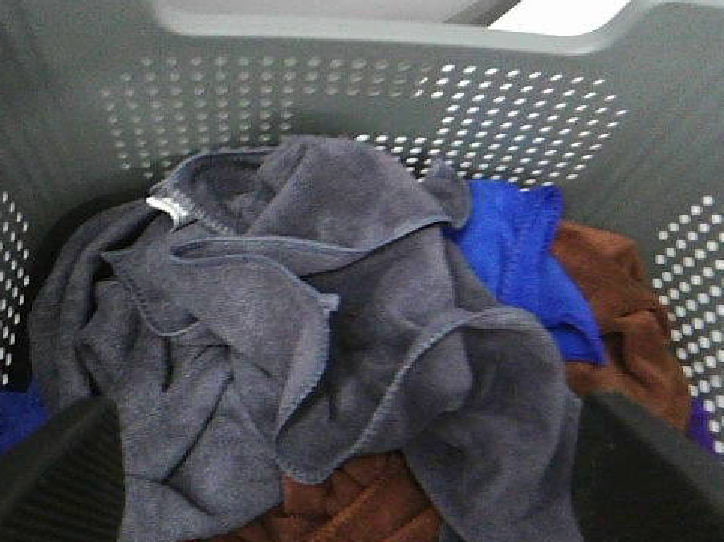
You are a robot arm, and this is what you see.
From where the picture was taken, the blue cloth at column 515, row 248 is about 38.1 cm away.
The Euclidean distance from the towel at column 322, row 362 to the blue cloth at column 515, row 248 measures 14.7 cm.
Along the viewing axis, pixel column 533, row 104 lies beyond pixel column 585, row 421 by 24.5 cm.
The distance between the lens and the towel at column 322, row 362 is 27.8 cm.
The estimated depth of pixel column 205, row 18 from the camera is 30.2 cm.
